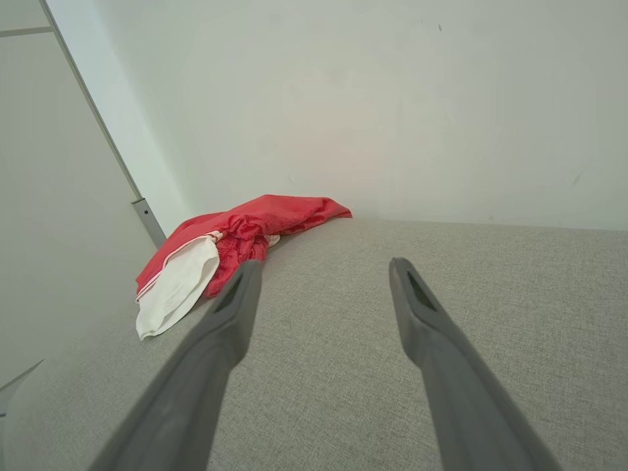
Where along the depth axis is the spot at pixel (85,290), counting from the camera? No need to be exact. 101 centimeters
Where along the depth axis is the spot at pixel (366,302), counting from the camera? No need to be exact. 30 centimeters
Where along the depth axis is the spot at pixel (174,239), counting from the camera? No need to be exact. 50 centimeters
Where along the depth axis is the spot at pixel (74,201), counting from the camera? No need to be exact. 98 centimeters
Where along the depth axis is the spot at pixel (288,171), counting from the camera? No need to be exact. 81 centimeters
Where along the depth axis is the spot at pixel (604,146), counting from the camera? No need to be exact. 41 centimeters
